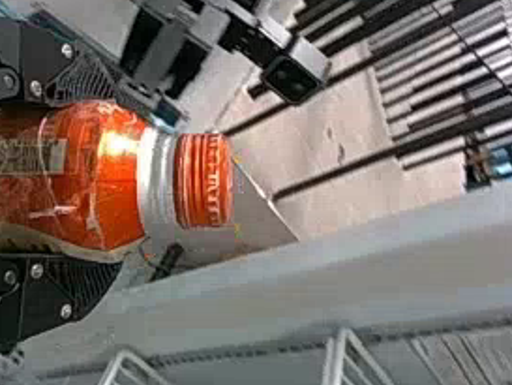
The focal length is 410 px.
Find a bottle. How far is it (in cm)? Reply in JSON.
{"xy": [66, 181], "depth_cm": 12.4}
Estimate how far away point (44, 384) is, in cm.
69.7
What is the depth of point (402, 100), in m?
3.750
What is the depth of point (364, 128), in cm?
261.7
